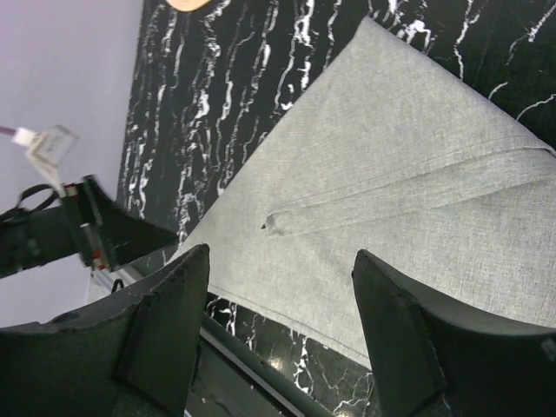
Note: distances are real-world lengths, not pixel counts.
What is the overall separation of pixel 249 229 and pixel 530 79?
316 millimetres

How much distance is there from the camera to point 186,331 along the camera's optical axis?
116 mm

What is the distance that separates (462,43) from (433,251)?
17.4 centimetres

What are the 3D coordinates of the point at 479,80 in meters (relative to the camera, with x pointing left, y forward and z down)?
(-0.158, 0.269, -0.105)

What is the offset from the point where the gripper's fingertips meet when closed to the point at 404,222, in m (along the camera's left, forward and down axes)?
(-0.113, 0.158, -0.010)

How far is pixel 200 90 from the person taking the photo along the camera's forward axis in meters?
0.503

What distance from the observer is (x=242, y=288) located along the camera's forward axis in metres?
0.443

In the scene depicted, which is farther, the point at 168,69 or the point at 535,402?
the point at 168,69

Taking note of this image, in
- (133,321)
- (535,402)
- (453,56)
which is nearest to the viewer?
(535,402)

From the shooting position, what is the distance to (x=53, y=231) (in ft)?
1.125

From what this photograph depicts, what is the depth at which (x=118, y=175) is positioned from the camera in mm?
677

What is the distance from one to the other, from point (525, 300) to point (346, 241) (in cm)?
15.5

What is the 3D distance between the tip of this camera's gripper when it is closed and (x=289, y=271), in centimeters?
24.8

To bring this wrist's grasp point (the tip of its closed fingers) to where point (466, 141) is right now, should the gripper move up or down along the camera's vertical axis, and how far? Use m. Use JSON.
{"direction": "up", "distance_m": 0.075}

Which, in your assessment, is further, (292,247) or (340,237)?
(292,247)

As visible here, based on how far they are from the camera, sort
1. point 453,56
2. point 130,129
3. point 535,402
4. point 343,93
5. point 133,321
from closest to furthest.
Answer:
point 535,402
point 133,321
point 453,56
point 343,93
point 130,129

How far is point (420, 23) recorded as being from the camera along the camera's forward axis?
0.977ft

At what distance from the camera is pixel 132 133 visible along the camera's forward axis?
0.638 meters

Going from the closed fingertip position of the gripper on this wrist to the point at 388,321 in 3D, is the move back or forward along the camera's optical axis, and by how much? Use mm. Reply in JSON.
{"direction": "back", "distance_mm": 51}

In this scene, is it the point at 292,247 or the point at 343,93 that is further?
the point at 292,247

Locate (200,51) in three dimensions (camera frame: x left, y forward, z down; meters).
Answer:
(0.121, 0.504, -0.239)

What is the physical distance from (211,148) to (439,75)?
1.020 ft

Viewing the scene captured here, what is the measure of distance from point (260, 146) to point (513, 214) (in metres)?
0.261

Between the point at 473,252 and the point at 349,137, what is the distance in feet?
0.505

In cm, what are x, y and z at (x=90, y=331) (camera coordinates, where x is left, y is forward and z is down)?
(3.5, 6.2, 2.2)

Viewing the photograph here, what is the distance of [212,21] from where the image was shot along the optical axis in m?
0.485

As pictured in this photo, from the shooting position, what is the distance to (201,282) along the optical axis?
0.447 feet
